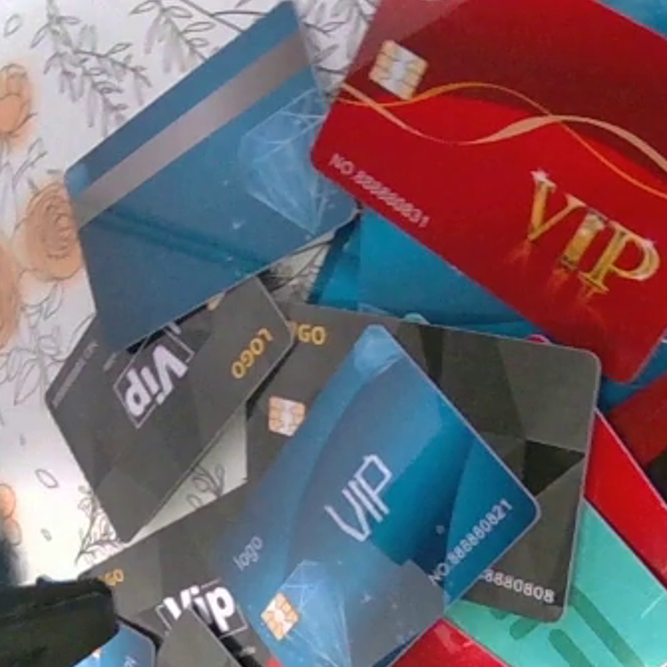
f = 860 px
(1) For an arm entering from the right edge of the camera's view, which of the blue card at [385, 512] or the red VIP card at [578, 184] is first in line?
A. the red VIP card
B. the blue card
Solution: A
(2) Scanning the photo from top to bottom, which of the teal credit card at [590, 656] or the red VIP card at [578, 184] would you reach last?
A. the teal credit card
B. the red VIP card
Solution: A
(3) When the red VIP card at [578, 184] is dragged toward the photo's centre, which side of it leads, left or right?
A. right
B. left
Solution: B
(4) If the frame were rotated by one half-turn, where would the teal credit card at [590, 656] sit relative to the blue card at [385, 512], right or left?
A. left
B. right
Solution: A
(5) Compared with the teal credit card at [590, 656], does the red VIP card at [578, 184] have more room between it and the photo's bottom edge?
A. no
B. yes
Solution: B
